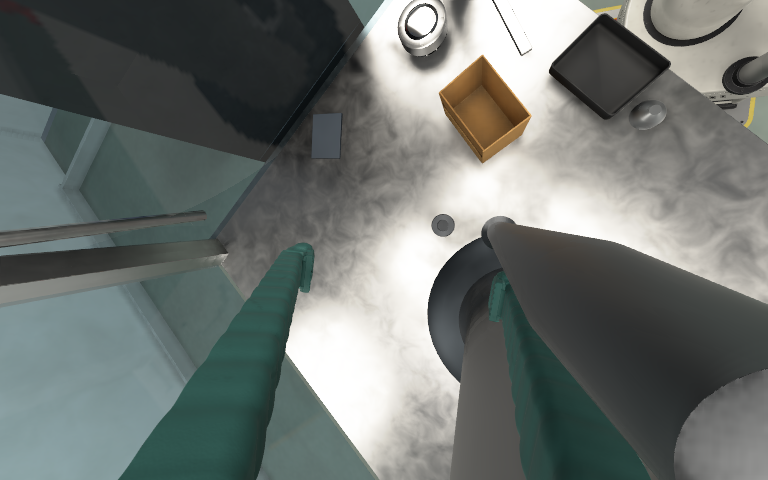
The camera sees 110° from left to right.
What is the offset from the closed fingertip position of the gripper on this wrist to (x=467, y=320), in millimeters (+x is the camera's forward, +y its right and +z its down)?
(275, 159, 129)

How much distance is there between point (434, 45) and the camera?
2.001 feet

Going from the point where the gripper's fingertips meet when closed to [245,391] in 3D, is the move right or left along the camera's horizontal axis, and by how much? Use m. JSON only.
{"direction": "left", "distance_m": 0.056}

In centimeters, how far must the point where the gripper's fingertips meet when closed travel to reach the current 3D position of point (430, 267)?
40.4

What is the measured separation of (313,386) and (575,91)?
1.007 meters

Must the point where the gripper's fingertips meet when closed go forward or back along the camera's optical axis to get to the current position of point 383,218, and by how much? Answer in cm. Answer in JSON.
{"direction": "forward", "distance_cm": 42.1}

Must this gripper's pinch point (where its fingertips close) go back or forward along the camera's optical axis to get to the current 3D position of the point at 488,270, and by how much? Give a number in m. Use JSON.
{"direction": "forward", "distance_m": 0.326}

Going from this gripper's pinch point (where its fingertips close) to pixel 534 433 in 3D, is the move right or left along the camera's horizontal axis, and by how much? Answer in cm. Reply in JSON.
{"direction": "right", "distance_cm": 3.2}

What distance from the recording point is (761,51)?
68.0cm

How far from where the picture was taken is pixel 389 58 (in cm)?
68.3

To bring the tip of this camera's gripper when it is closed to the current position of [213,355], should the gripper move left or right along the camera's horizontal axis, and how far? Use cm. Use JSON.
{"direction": "left", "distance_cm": 7.4}

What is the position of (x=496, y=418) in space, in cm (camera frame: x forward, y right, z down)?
(21.4, 8.9, 14.1)

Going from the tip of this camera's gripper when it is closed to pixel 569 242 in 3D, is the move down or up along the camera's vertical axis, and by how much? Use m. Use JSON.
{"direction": "up", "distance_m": 0.041}

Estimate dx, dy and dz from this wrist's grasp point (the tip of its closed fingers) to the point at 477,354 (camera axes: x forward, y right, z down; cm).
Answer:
(4.9, 10.2, 10.5)

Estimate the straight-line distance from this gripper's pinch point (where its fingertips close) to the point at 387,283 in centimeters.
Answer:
43.9

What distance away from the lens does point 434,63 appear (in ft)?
2.128

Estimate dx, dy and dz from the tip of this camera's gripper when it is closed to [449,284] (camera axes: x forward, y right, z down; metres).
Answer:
(0.360, 0.141, 0.067)

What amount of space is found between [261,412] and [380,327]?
0.701 meters

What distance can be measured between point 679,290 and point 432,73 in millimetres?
750

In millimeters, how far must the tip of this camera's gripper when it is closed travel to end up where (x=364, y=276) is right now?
462
